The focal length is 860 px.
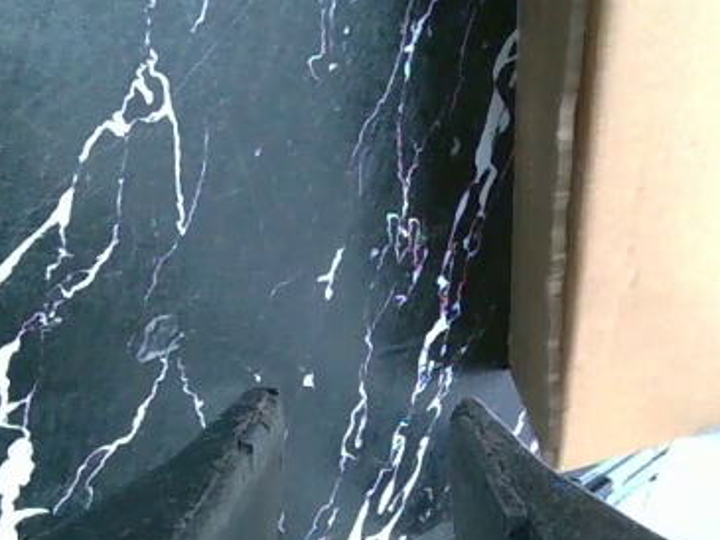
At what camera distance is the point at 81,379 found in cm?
18.2

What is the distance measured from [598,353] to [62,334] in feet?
0.579

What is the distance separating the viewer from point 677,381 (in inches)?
11.94

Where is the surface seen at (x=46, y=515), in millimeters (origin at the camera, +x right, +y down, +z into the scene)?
(-70, 55, 188)

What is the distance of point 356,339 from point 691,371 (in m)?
0.126

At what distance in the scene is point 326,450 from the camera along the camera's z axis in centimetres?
28.1

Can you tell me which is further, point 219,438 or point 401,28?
point 401,28

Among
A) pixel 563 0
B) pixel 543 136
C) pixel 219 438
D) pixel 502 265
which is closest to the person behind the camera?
pixel 219 438

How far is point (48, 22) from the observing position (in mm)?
146

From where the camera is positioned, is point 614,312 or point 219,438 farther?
point 614,312

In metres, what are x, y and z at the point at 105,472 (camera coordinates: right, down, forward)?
(-0.060, 0.047, 0.199)

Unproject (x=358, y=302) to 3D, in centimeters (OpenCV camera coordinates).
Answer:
(0.0, 1.0, 26.2)

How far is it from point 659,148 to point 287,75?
4.45 inches

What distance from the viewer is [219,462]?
0.105 meters

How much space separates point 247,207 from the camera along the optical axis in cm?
20.5

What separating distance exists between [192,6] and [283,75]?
0.109 ft

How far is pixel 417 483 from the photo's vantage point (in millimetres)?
354

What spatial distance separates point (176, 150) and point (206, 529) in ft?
0.362

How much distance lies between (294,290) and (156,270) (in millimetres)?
53

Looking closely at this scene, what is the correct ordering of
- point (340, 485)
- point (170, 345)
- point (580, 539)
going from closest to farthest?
point (580, 539) < point (170, 345) < point (340, 485)

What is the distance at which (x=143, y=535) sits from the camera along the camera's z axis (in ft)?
0.270

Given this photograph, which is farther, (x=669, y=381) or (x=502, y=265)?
(x=502, y=265)

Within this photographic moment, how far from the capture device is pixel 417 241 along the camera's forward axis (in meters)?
0.277
